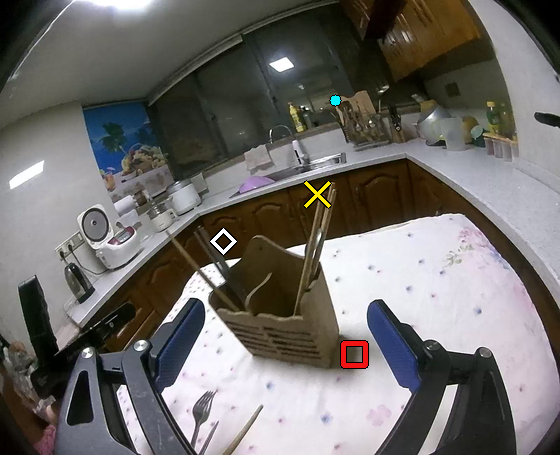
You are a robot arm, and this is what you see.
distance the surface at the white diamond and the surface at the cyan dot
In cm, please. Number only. 133.5
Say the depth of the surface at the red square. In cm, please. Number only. 26.3
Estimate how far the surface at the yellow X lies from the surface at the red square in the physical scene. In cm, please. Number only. 105.3
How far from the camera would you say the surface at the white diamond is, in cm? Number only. 157.3
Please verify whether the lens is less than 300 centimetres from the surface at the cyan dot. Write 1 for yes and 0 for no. 1
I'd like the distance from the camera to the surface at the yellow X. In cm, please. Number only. 122.2
